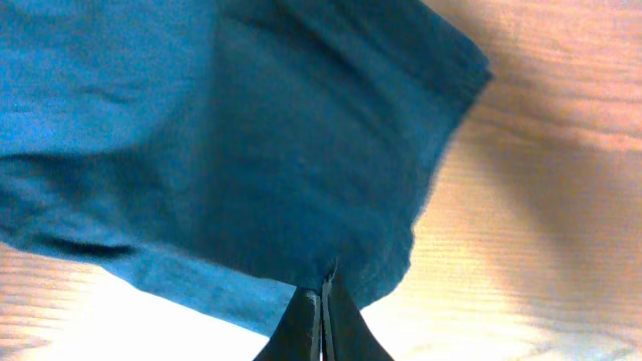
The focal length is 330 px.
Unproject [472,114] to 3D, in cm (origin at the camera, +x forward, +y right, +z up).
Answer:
(28.3, 13.5, 5.6)

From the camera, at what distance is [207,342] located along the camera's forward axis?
257 mm

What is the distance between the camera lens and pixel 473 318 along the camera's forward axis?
283 mm

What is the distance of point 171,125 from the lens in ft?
0.832

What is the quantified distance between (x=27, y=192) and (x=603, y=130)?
486mm

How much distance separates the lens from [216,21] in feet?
0.818

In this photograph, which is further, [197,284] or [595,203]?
[595,203]

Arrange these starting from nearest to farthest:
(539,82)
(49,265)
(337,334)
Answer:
(337,334)
(49,265)
(539,82)

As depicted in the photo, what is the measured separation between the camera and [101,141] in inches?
9.75

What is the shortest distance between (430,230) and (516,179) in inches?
3.58

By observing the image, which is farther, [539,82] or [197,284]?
[539,82]

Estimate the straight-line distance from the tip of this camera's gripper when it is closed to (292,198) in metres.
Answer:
0.171

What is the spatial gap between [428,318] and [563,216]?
0.508ft

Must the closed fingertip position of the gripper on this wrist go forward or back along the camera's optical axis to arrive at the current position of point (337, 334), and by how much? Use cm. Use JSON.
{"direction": "back", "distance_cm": 3.4}

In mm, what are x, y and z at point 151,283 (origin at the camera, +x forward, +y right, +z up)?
(250, -129, -81)

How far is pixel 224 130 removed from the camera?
0.846 feet

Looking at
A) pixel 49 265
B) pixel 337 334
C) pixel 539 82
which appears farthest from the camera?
pixel 539 82

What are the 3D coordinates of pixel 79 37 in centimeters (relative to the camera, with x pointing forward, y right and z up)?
(24.4, -18.1, 10.7)

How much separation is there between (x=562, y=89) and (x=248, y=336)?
1.143 ft

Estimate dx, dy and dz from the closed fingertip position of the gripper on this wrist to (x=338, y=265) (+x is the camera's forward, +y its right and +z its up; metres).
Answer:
(0.172, 0.017, -0.036)

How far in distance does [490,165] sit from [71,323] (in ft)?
1.187

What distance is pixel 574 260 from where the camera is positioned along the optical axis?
294 millimetres

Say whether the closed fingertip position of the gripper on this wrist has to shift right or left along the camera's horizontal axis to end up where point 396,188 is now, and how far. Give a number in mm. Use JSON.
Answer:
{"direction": "right", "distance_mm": 67}

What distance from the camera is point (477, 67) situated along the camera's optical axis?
0.927 feet

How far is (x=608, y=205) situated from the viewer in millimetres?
298

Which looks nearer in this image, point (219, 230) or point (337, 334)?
point (337, 334)

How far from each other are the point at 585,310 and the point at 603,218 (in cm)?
8.6
